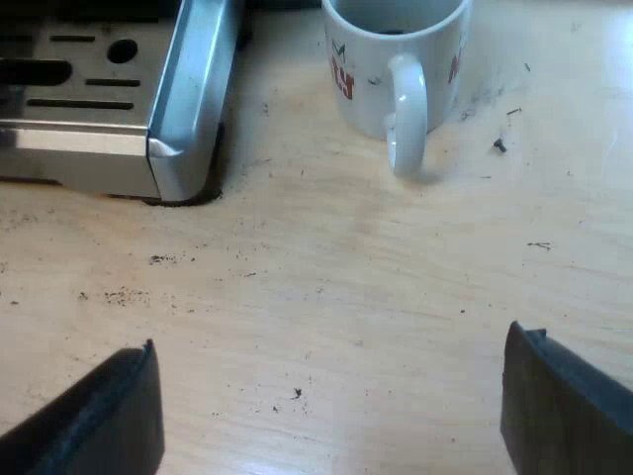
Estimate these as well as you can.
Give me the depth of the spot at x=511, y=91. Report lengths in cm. Around 40.6 centimeters.
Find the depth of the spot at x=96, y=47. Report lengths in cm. Around 37.8 centimeters.
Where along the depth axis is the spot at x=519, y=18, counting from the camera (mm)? Around 429 millimeters.
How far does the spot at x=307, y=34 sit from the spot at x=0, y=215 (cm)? Around 24.5 centimeters.
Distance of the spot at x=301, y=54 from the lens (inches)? Around 17.1 inches.
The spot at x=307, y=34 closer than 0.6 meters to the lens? Yep.
